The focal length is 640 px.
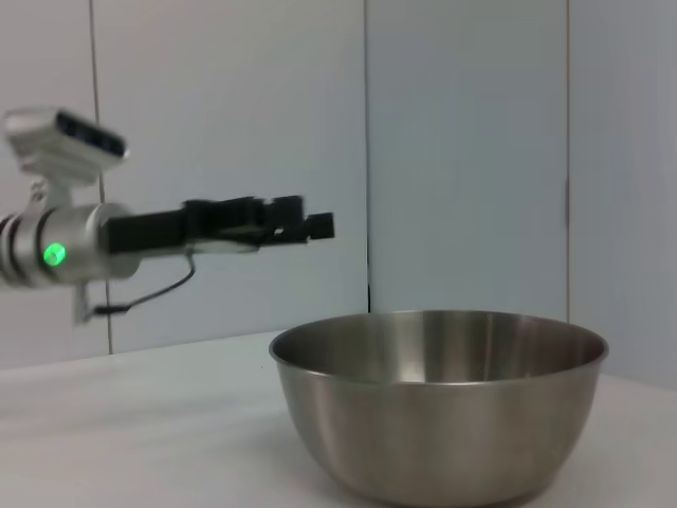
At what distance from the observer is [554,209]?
0.700 metres

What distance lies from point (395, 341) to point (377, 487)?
0.159 meters

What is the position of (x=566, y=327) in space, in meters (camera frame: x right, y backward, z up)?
(0.156, -0.455, -0.051)

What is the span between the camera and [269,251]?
91.9cm

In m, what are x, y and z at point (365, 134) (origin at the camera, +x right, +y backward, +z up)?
(0.031, -0.996, 0.188)

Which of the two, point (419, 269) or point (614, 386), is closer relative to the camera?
point (614, 386)

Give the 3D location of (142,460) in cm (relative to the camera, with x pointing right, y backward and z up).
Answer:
(-14.6, -46.5, -14.8)

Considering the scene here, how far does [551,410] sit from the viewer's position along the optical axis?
13.36 inches

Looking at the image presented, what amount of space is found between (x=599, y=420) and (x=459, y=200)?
0.374m

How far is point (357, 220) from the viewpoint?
39.50 inches

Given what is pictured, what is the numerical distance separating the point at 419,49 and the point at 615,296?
428mm

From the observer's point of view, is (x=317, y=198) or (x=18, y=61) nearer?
(x=18, y=61)

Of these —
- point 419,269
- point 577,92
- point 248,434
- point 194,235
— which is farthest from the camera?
point 419,269

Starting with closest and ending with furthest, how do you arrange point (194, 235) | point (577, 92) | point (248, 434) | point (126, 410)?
point (194, 235) < point (248, 434) < point (126, 410) < point (577, 92)

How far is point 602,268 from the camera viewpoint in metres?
0.657

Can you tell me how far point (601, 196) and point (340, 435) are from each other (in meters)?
0.424

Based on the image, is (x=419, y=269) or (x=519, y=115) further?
(x=419, y=269)

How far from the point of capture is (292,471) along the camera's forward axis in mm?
438

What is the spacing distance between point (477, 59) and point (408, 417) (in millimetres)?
567

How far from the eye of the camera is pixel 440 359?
0.499m

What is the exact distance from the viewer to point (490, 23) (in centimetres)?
76.0

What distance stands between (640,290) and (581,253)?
7.5 centimetres

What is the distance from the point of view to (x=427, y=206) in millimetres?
886
